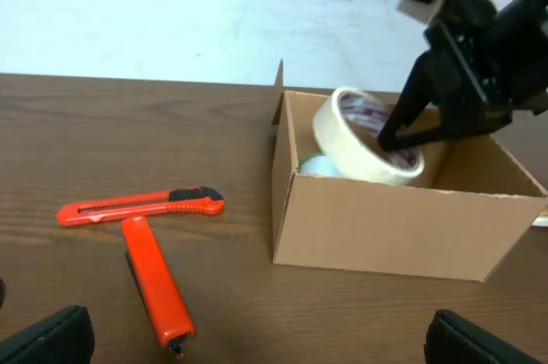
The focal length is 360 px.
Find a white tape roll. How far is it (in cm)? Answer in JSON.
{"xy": [350, 105], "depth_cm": 31.6}
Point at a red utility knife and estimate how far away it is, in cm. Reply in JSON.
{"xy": [199, 199], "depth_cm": 35.1}
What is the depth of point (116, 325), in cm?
25.3
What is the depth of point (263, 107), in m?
0.547
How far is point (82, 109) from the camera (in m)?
0.484
